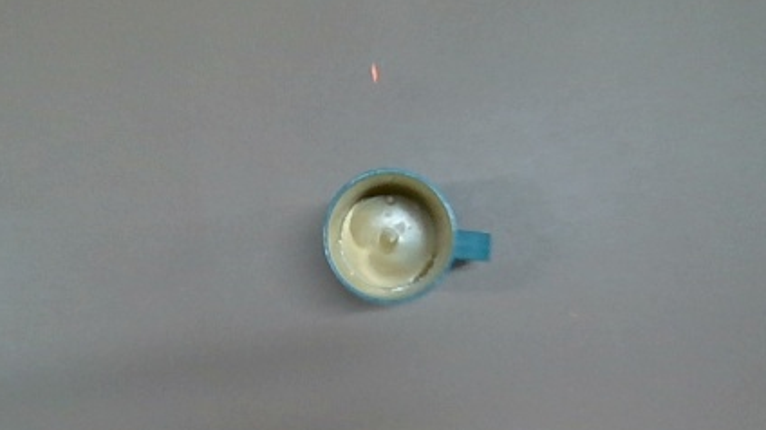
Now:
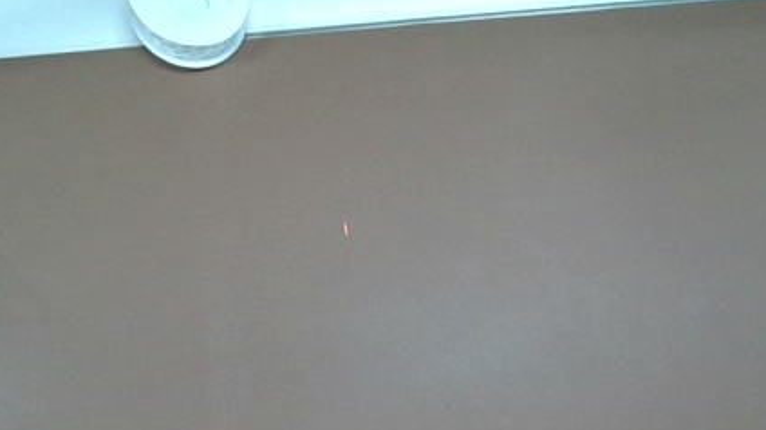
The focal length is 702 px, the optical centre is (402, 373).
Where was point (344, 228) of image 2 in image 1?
[372, 71]
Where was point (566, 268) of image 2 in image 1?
[656, 119]
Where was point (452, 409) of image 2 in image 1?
[510, 302]
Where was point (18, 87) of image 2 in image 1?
out of view
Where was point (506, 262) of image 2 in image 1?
[580, 113]
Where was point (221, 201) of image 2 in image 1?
[211, 38]
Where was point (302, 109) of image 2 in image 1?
out of view
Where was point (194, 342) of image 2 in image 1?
[190, 226]
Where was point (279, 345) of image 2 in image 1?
[296, 228]
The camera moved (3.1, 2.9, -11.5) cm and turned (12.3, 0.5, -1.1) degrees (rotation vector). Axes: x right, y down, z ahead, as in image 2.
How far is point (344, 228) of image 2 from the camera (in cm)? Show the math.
In image 1: (372, 71)
Lens distortion: small
Corrected for the turn = (372, 71) rotated by (-12.3, -0.5, 1.1) degrees = (372, 236)
Parallax in x = 372 - 344 = 28 px
Pixels from centre = 372 - 402 = -30 px
Depth = (focal length * move right - pixels from centre * move ahead) / parallax = (702 * 3.1 - (-30) * (-11.5)) / 28 = (2176.2 - 345) / 28 = 1831.2 / 28 = 65.4 cm
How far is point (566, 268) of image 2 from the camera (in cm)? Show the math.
In image 1: (656, 119)
Lens distortion: small
Corrected for the turn = (656, 119) rotated by (-12.3, -0.5, 1.1) degrees = (640, 284)
Parallax in x = 640 - 566 = 74 px
Pixels from centre = 640 - 402 = 238 px
Depth = (focal length * move right - pixels from centre * move ahead) / parallax = (702 * 3.1 - 238 * (-11.5)) / 74 = (2176.2 - (-2737)) / 74 = 4913.2 / 74 = 66.4 cm
